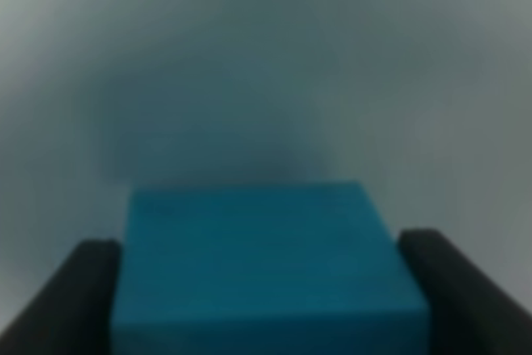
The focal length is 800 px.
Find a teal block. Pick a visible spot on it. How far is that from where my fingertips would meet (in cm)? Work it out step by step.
Where the fingertips would meet: pixel (241, 274), depth ~ 12.0 cm
Teal block: pixel (281, 284), depth ~ 10.9 cm
Ahead = object depth - fingertip depth = 10.9 - 12.0 = -1.1 cm
Right of the fingertips ~ 0.5 cm
Down from the fingertips ~ -0.1 cm
Total distance = sqrt(ahead**2 + right**2 + down**2) = sqrt((-1.1)**2 + 0.5**2 + (-0.1)**2) = 1.2 cm
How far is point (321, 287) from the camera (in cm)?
10.9
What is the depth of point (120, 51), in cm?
12.7
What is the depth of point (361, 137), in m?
0.138
